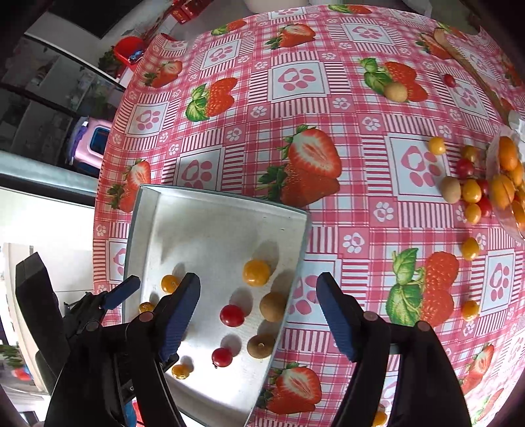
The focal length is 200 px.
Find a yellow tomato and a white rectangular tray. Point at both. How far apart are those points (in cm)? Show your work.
Yellow tomato: at (256, 272), depth ≈ 16.9 cm
White rectangular tray: at (203, 233), depth ≈ 21.8 cm
Difference in the image plane ≈ 6.6 cm
Depth difference = 21.8 − 16.9 = 4.9 cm
Distance = √(difference in the image plane² + depth difference²) = √(6.6² + 4.9²) = 8.2 cm
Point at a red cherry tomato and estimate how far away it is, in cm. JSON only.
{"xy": [232, 316], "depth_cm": 17.4}
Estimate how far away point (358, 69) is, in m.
0.175
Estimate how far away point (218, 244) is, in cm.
20.9
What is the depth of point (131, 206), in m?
0.271
